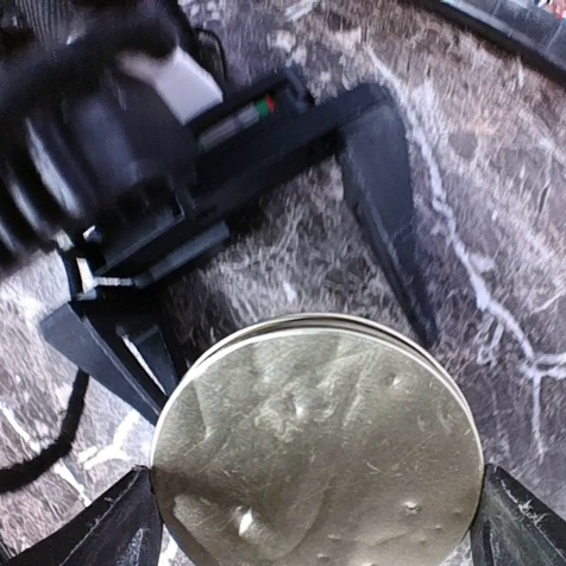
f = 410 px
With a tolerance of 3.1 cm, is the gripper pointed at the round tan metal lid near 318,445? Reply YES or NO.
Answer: YES.
